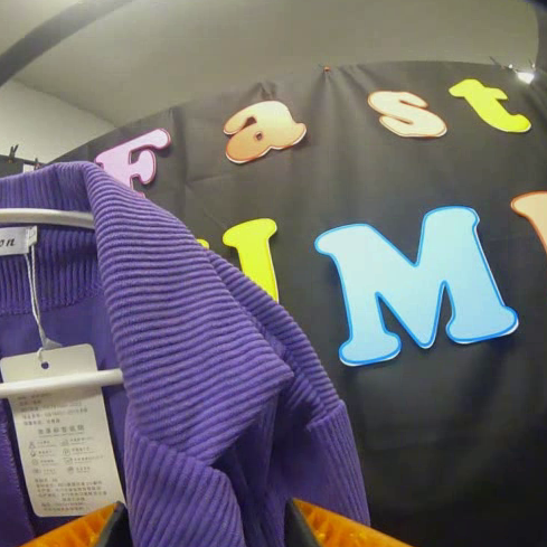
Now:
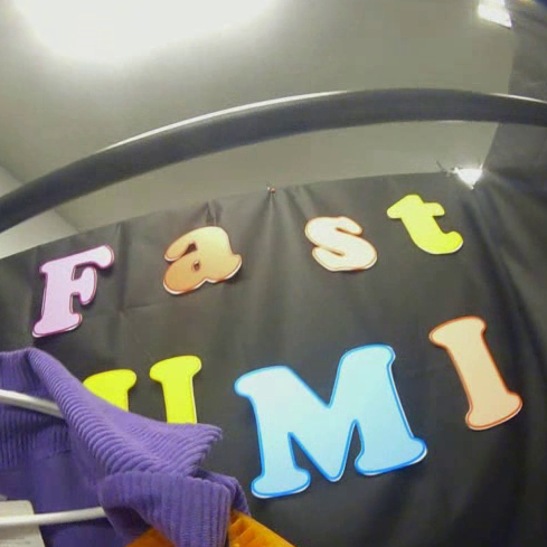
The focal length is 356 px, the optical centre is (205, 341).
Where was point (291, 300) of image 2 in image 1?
[363, 163]
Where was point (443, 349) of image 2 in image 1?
[526, 219]
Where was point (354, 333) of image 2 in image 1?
[433, 195]
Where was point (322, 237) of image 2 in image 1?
[387, 107]
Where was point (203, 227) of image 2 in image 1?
[259, 102]
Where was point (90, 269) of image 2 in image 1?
[146, 151]
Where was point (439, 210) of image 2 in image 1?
[501, 95]
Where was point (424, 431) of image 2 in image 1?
[514, 300]
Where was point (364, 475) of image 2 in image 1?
[456, 344]
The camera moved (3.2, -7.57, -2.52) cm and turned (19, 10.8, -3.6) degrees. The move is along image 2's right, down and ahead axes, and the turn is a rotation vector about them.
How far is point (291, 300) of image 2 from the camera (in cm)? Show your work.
Match in image 1: (363, 163)
Lens distortion: too large to triangulate
Estimated depth ≈ 84.2 cm
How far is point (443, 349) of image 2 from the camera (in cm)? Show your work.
Match in image 1: (526, 219)
Lens distortion: too large to triangulate
Estimated depth ≈ 66.7 cm
